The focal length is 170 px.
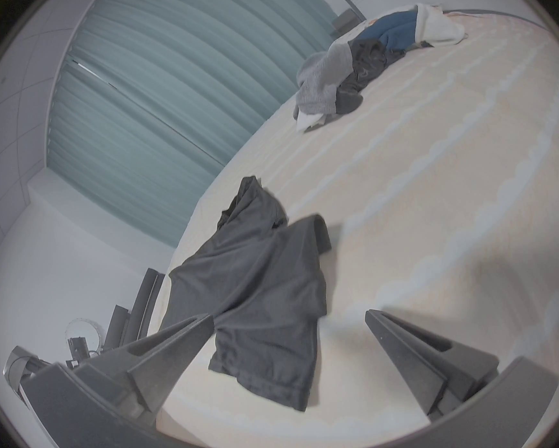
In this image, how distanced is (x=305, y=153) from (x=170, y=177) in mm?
1891

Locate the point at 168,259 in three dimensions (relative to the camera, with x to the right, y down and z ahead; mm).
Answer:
(-1676, 513, 2221)

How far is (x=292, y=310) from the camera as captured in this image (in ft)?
0.459

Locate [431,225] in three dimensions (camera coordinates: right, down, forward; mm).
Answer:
(109, 0, 93)

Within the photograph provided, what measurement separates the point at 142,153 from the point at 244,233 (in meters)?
1.972

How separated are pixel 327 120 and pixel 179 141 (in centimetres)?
163.7

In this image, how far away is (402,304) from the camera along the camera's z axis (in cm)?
8.5

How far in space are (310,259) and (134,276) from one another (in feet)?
8.561

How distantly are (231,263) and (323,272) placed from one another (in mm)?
183

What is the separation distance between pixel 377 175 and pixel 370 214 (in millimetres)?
48

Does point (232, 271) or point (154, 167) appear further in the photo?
point (154, 167)

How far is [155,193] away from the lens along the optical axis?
5.804ft

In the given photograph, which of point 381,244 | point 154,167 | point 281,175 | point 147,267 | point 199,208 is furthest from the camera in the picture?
point 147,267

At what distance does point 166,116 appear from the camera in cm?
120.9

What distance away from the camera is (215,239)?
0.401 m

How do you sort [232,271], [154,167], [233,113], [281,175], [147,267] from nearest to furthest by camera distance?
[232,271]
[281,175]
[233,113]
[154,167]
[147,267]

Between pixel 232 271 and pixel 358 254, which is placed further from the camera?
pixel 232 271

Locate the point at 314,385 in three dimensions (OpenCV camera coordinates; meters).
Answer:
(0.025, 0.120, 0.091)

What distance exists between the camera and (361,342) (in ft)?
0.295

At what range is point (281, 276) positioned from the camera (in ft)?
0.557

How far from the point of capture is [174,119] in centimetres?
124.1

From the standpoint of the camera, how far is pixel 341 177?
0.195 metres

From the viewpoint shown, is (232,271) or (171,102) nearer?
(232,271)
